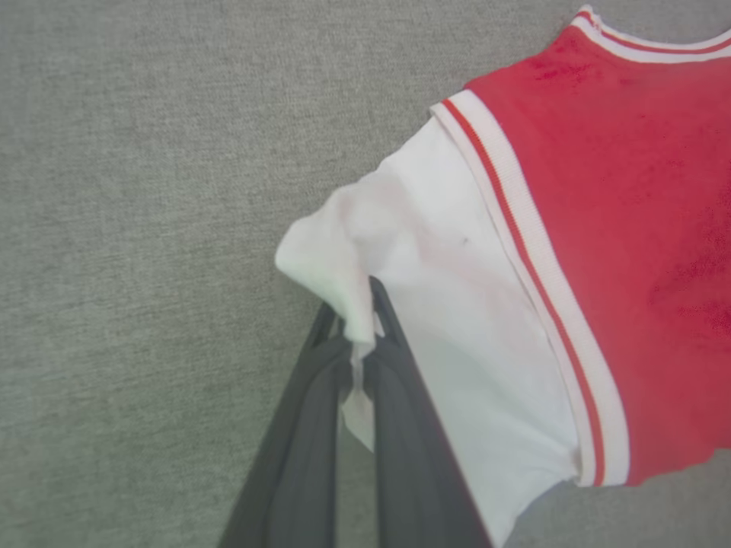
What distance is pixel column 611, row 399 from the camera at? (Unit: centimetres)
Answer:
13.8 centimetres.
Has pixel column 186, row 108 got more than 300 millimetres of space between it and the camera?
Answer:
No.
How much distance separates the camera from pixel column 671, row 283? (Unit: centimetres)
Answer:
15.4 centimetres.
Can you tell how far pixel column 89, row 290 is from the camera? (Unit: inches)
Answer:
4.8 inches.
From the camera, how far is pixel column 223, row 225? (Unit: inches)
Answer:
5.2 inches.
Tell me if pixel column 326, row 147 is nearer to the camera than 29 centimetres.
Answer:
Yes.
